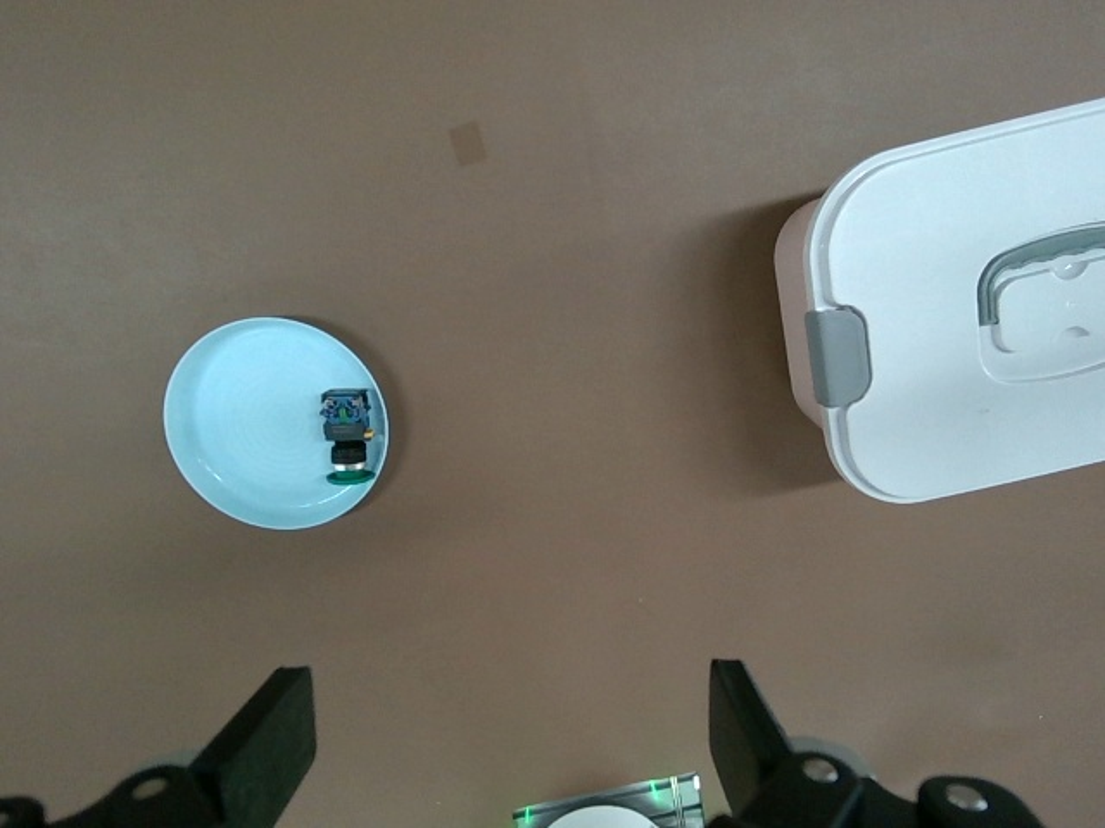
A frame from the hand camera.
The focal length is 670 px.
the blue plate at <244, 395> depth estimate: 56.7cm.
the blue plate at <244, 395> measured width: 18.4cm.
